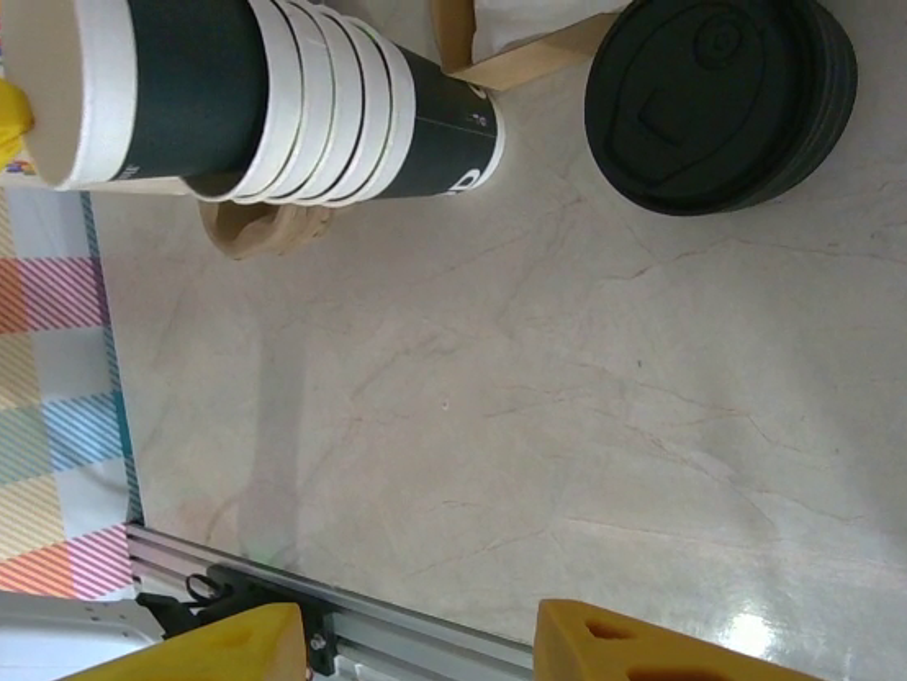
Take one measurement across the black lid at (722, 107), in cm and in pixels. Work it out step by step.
Physical size ≈ 7.9 cm
Edge pixels: (586, 107), (809, 107)
Size in the image = 809 - 586 = 223 px
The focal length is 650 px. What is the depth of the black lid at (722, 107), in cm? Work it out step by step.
Depth = focal length * physical size / size in the image = 650 * 7.9 / 223 = 23.0 cm
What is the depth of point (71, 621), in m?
0.446
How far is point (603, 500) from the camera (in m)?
0.375
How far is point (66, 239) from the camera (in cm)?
80.0
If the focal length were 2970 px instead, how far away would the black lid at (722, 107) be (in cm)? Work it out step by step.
Depth = focal length * physical size / size in the image = 2970 * 7.9 / 223 = 105.2 cm
